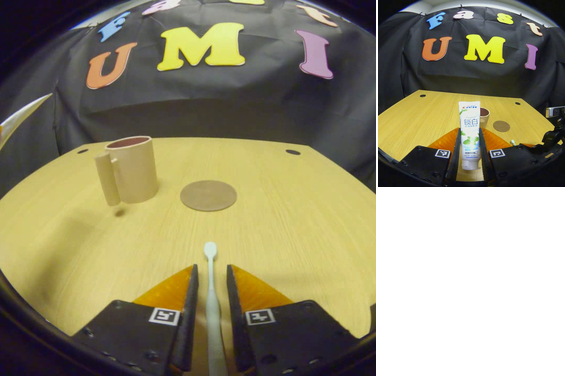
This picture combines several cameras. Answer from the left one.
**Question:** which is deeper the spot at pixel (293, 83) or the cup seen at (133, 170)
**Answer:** spot at pixel (293, 83)

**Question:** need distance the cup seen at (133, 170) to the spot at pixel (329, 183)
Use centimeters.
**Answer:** 45.2

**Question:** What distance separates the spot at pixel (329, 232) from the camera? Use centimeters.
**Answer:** 18.3

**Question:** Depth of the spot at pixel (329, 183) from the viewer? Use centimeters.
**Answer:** 31.7

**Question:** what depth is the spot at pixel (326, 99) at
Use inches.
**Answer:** 16.5

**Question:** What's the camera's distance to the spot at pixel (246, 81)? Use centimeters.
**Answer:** 51.4

